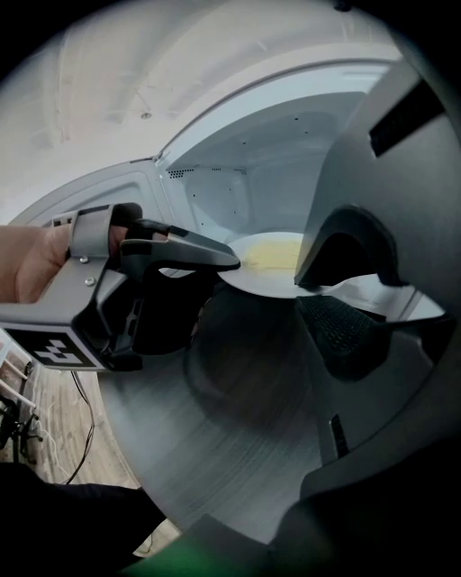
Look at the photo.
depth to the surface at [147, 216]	19.4 cm
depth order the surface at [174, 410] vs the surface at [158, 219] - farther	the surface at [158, 219]
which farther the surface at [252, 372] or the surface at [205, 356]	the surface at [205, 356]
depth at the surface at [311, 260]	7.8 cm
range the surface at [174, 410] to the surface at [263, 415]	9.3 cm
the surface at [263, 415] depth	9.5 cm
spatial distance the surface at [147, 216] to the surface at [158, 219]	2.0 cm
